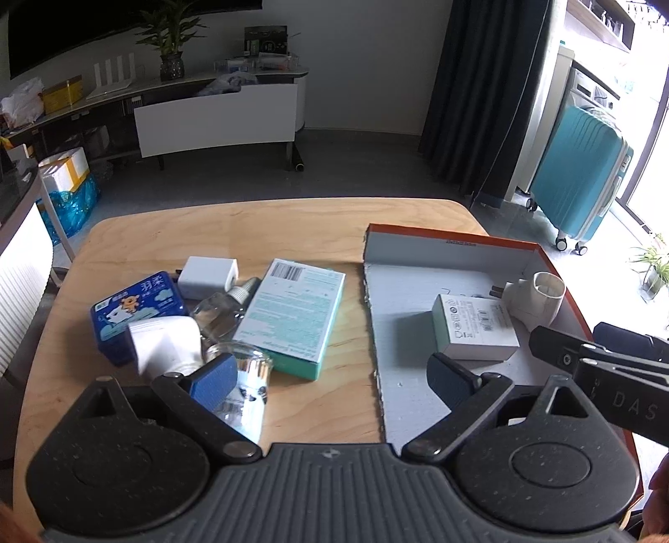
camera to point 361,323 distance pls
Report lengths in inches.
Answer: Approx. 10.6 in
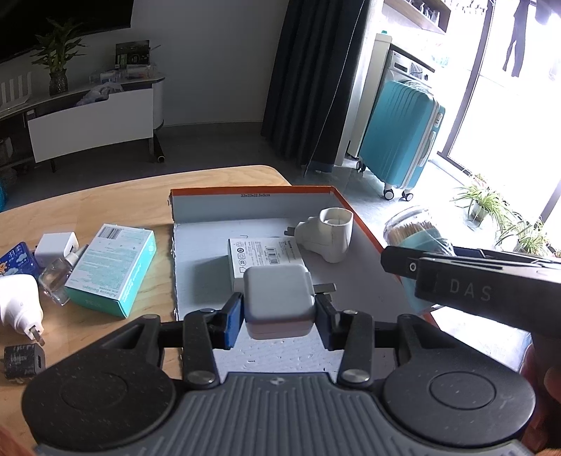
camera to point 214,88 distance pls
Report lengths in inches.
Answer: Approx. 49.6 in
